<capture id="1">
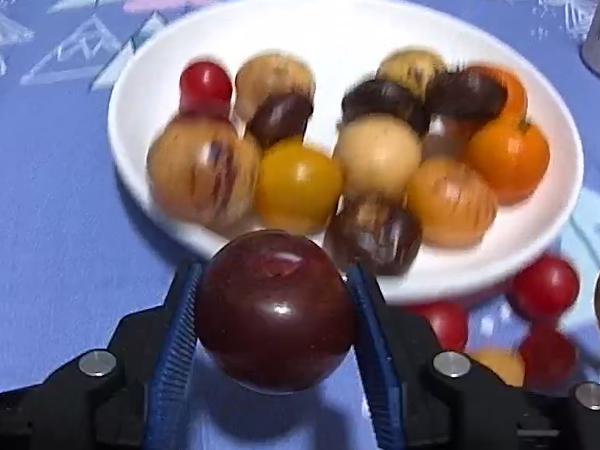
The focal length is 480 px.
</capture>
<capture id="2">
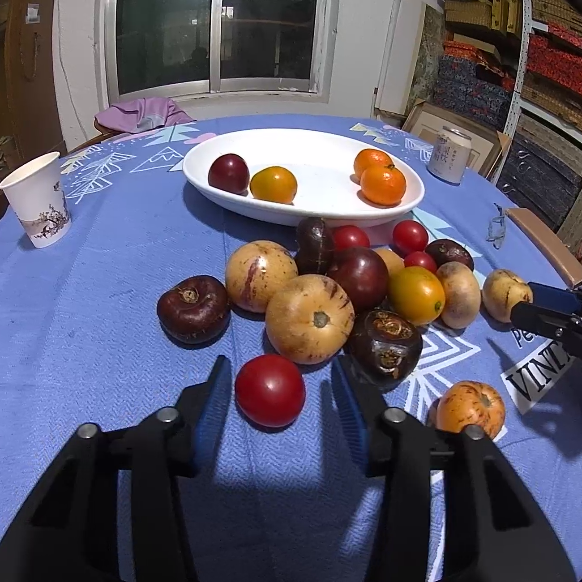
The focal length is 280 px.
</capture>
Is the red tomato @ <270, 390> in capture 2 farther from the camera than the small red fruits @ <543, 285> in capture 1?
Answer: No
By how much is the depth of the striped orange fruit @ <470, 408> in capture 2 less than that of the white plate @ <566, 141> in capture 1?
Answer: 0.129 m
